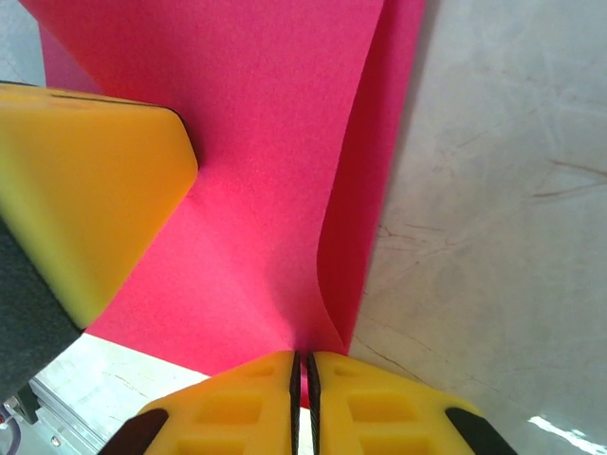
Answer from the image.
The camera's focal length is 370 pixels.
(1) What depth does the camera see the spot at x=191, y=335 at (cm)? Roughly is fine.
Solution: 12
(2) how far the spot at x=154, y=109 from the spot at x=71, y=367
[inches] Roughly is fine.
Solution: 8
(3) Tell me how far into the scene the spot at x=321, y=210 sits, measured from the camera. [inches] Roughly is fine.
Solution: 3
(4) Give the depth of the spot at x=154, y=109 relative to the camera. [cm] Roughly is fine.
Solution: 7
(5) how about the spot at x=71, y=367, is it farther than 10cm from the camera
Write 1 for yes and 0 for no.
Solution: 1
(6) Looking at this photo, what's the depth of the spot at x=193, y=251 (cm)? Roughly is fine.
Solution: 10
